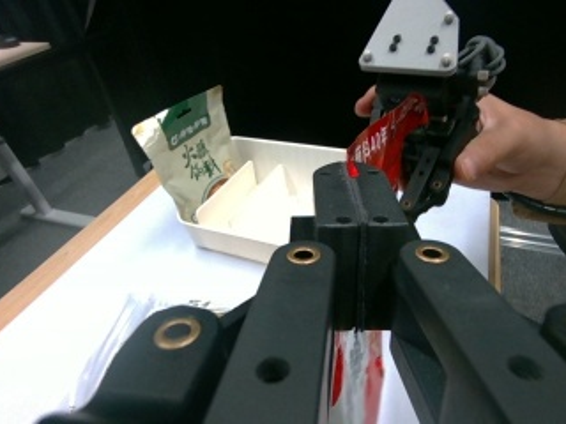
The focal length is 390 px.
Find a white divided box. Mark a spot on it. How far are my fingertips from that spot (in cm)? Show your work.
Where the fingertips would meet: at (339, 195), depth ≈ 10.8 cm
White divided box: at (255, 209), depth ≈ 49.4 cm
Forward = object depth − fingertip depth = 49.4 − 10.8 = 38.6 cm
Right of the fingertips ≈ -9.0 cm
Down from the fingertips ≈ 0.1 cm
Total distance = √(forward² + right² + down²) = √(38.6² + (-9.0)² + 0.1²) = 39.6 cm
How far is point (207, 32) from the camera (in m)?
1.118
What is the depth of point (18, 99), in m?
2.060
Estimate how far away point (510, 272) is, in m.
1.301
